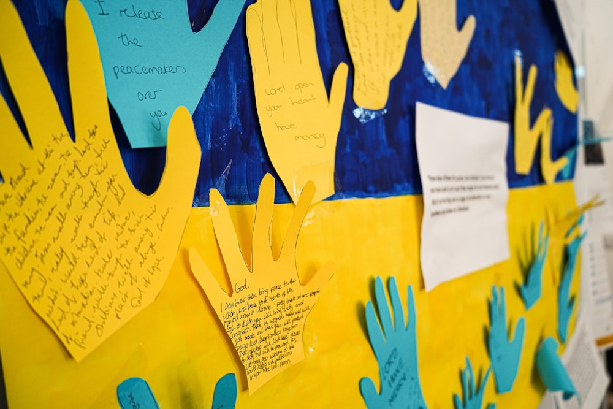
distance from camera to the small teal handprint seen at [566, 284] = 0.86 metres
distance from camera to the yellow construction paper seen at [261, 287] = 0.47 metres
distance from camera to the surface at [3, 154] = 0.38 metres
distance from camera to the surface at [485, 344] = 0.70 metres
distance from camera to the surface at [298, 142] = 0.49 metres
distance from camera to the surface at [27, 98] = 0.39 metres
